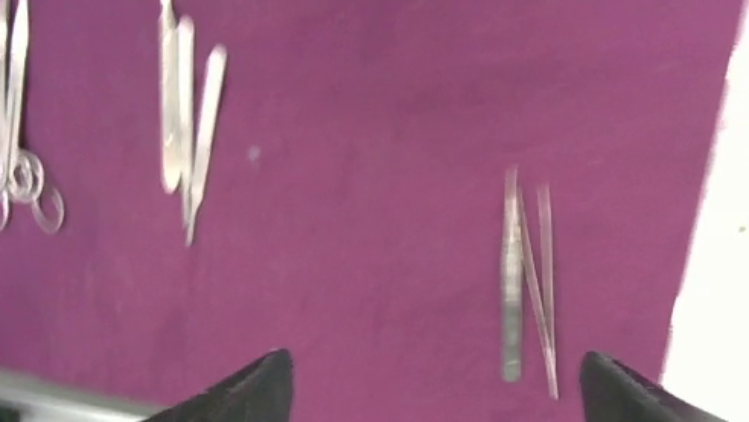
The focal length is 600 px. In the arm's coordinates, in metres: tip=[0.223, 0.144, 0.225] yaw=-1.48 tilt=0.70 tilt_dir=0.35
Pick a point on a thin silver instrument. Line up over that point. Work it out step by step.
Thin silver instrument: pixel (512, 293)
Spot straight below the gripper: (518, 249)
Error right in the image: about -0.003 m
Error up in the image: about -0.027 m
Image right, in the arm's axes = (cos(yaw), sin(yaw)) = (cos(-1.48), sin(-1.48)) = (0.091, -0.996)
Image up, in the arm's axes = (-sin(yaw), cos(yaw)) = (0.996, 0.091)
Move = error right * image right + error up * image up = -0.003 * (0.091, -0.996) + (-0.027) * (0.996, 0.091) = (-0.027, 0.001) m
New position = tip + move = (0.223, 0.144) + (-0.027, 0.001) = (0.196, 0.145) m
Distance to move = sqrt((-0.027)^2 + 0.001^2) = 0.027 m
Lined up to begin with (within 0.02 m)? 0.027 >= 0.02, so no
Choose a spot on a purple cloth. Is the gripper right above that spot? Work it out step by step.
Purple cloth: pixel (414, 57)
Spot straight below the gripper: (518, 249)
Error right in the image: about -0.062 m
Error up in the image: about 0.111 m
Image right, in the arm's axes = (cos(yaw), sin(yaw)) = (cos(-1.48), sin(-1.48)) = (0.091, -0.996)
Image up, in the arm's axes = (-sin(yaw), cos(yaw)) = (0.996, 0.091)
Move = error right * image right + error up * image up = -0.062 * (0.091, -0.996) + 0.111 * (0.996, 0.091) = (0.105, 0.072) m
New position = tip + move = (0.223, 0.144) + (0.105, 0.072) = (0.328, 0.216) m
Distance to move = sqrt(0.105^2 + 0.072^2) = 0.127 m
Lined up (within 0.02 m)? 0.127 >= 0.02, so no
